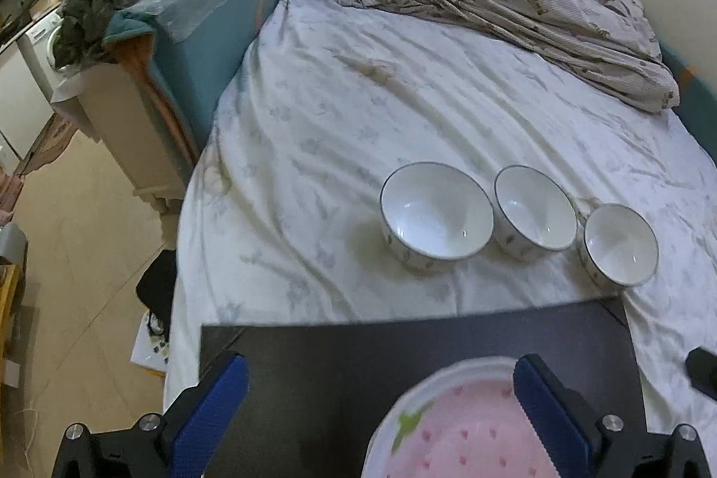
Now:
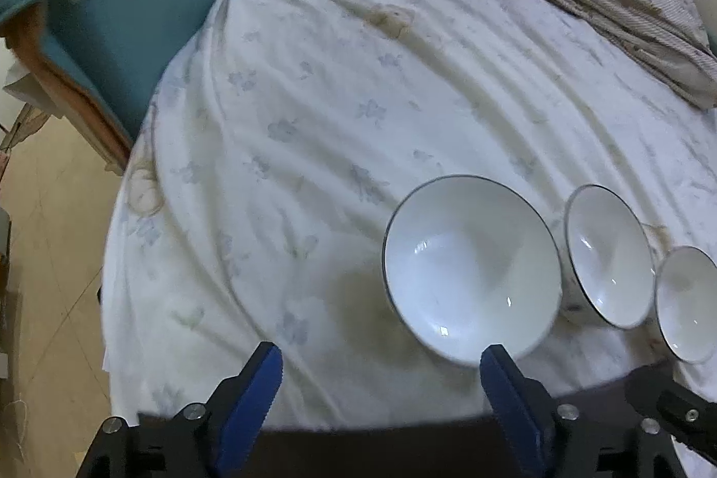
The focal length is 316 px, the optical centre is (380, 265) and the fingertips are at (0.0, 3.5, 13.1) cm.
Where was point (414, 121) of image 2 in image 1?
[397, 140]
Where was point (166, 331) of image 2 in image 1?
[232, 266]
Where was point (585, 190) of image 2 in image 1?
[510, 168]
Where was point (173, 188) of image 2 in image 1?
[238, 177]
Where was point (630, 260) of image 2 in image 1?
[558, 215]
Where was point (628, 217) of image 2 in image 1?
[553, 188]
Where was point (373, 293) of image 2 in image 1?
[376, 237]
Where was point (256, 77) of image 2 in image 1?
[290, 112]
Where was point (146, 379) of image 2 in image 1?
[212, 300]
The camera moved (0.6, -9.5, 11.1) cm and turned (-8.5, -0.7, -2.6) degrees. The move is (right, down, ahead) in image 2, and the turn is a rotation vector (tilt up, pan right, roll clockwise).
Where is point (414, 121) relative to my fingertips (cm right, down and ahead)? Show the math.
In image 1: (397, 140)
Lens distortion: small
With the camera's turn undone = (397, 140) rotated by (8.5, 0.7, 2.6) degrees = (409, 83)
Parallax in y = 83 - 121 = -38 px
Pixels from centre = 83 - 265 = -182 px
Depth = (focal length * move down - pixels from centre * move ahead) / parallax = (316 * (-9.5) - (-182) * 11.1) / (-38) = (-3002 - (-2020.2)) / (-38) = -981.8 / (-38) = 25.8 cm
Right of the camera ≈ 3.0 cm
Down from the camera ≈ -12.7 cm
From the fingertips = (right, down, depth) - fingertips = (3.0, -12.7, 25.8) - (0.0, 3.5, 13.1) = (3.0, -16.2, 12.7) cm
Would the fingertips close on that exact spot? no
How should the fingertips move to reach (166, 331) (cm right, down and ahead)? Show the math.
In image 1: (232, 266)
Lens distortion: too large to triangulate
Estimated depth ≈ 18.0 cm
Right of the camera ≈ -15.0 cm
Down from the camera ≈ 4.6 cm
From the fingertips = (right, down, depth) - fingertips = (-15.0, 4.6, 18.0) - (0.0, 3.5, 13.1) = (-15.0, 1.1, 4.9) cm
Would the fingertips close on that exact spot? no
